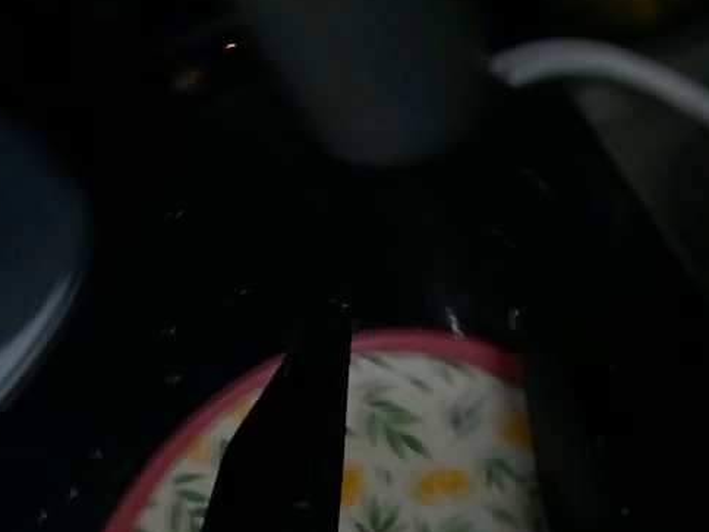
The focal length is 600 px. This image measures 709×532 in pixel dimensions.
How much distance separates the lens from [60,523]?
0.875 feet

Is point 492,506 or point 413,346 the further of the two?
point 413,346

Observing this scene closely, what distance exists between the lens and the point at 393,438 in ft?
0.733

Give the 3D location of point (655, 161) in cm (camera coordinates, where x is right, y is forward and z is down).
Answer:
(14.3, 27.1, -4.9)

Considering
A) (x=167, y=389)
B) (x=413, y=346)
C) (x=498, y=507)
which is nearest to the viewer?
(x=498, y=507)

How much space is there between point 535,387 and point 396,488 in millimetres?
145

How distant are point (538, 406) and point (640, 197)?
0.676 ft

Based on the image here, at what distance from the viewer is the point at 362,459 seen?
0.733 ft

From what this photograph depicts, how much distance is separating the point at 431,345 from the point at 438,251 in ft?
0.185

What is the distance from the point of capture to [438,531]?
0.656 ft

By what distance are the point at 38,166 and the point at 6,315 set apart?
8.3cm

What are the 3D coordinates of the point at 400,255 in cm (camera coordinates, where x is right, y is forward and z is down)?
(2.2, 27.9, -0.5)

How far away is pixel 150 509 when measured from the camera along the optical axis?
243 mm

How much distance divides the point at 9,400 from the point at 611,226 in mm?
313

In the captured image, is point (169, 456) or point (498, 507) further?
point (169, 456)

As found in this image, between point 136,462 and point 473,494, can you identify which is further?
point 136,462

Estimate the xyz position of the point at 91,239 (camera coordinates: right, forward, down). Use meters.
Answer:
(-0.154, 0.354, -0.016)

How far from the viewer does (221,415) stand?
0.822 ft

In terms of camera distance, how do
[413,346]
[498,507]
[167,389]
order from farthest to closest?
[167,389], [413,346], [498,507]

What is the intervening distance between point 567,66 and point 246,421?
0.285 m

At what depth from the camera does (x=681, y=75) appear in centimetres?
29.4

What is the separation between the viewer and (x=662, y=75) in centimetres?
29.1

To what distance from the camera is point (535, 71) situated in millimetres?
307
